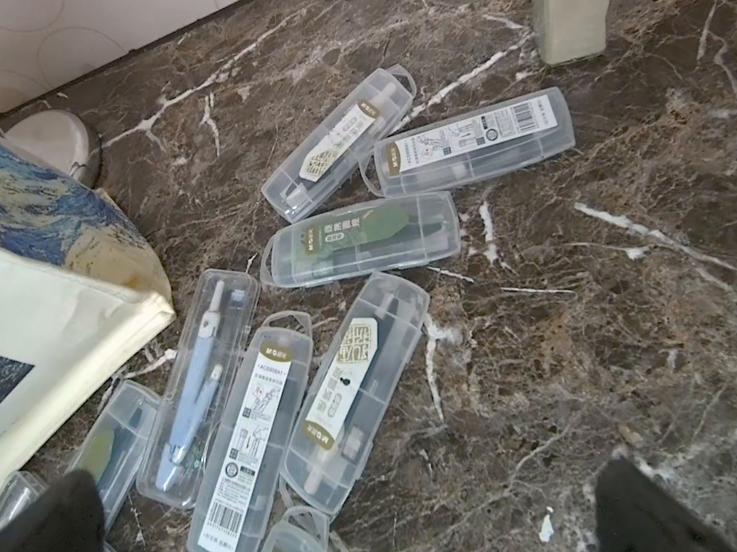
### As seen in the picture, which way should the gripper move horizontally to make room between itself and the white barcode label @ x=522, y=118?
left

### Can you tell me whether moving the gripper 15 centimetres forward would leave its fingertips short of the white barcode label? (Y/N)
Y

